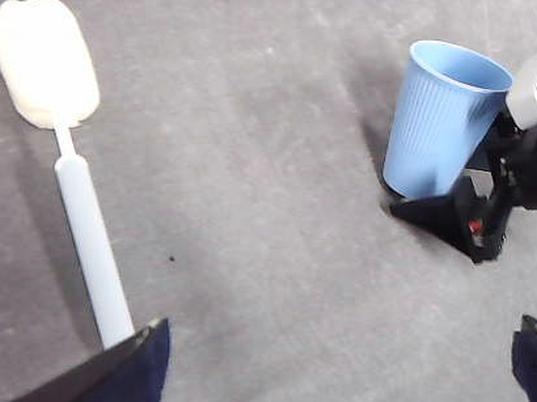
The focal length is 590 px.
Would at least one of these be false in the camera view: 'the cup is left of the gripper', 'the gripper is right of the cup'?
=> yes
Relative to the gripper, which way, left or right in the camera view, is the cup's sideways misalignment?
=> right
